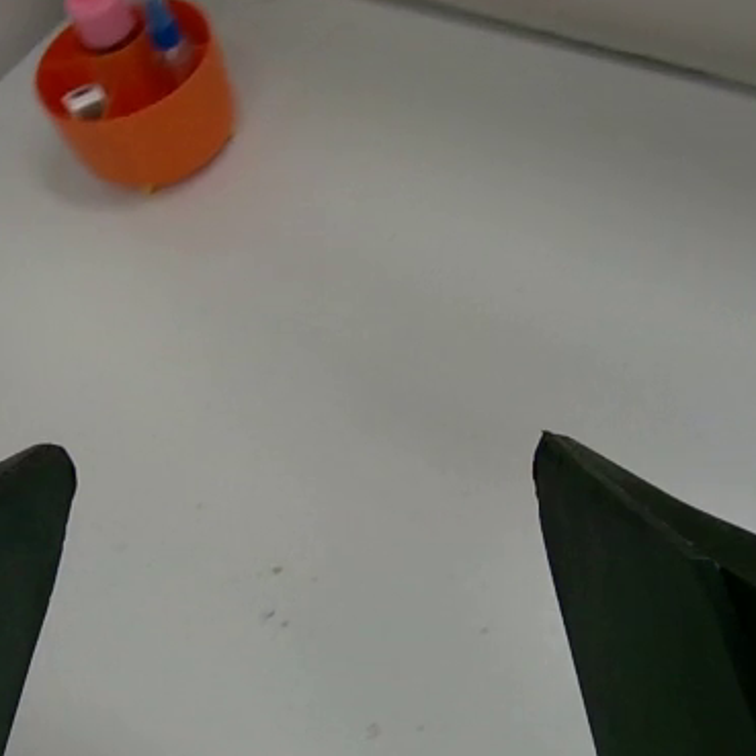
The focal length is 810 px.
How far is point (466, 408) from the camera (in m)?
0.531
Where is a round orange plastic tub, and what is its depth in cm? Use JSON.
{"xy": [164, 130], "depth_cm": 61.7}
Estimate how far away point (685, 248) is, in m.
0.563
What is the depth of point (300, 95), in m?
0.713
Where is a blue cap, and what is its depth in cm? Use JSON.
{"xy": [164, 29], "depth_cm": 59.0}
